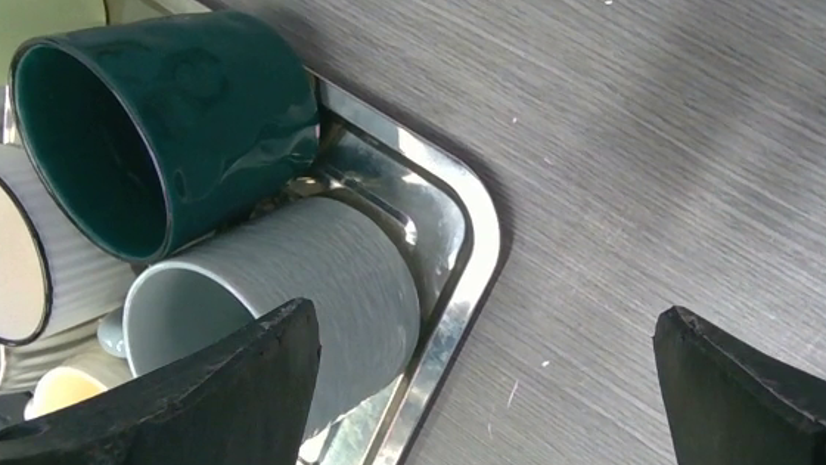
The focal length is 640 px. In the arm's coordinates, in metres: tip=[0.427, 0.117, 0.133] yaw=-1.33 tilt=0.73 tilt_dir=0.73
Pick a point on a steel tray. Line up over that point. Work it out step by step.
Steel tray: at (382, 167)
Where the gripper would land: (602, 219)
Error right in the picture: about -0.101 m
Error up in the picture: about 0.016 m
Picture right, in the arm's axes = (cos(yaw), sin(yaw)) = (cos(-1.33), sin(-1.33)) = (0.238, -0.971)
Picture up, in the arm's axes = (-sin(yaw), cos(yaw)) = (0.971, 0.238)
Move = error right * picture right + error up * picture up = -0.101 * (0.238, -0.971) + 0.016 * (0.971, 0.238) = (-0.009, 0.102) m
Goal = tip + move = (0.427, 0.117) + (-0.009, 0.102) = (0.418, 0.219) m
Length of the move = sqrt((-0.009)^2 + 0.102^2) = 0.102 m
Lined up already (within 0.02 m)? 0.102 >= 0.02, so no
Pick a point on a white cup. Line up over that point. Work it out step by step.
White cup: at (30, 278)
Where the gripper would land: (602, 219)
Error right in the picture: about -0.220 m
Error up in the picture: about -0.026 m
Picture right, in the arm's axes = (cos(yaw), sin(yaw)) = (cos(-1.33), sin(-1.33)) = (0.238, -0.971)
Picture up, in the arm's axes = (-sin(yaw), cos(yaw)) = (0.971, 0.238)
Move = error right * picture right + error up * picture up = -0.220 * (0.238, -0.971) + (-0.026) * (0.971, 0.238) = (-0.078, 0.207) m
Goal = tip + move = (0.427, 0.117) + (-0.078, 0.207) = (0.349, 0.324) m
Length of the move = sqrt((-0.078)^2 + 0.207^2) = 0.221 m
Lined up already (within 0.02 m)? 0.221 >= 0.02, so no
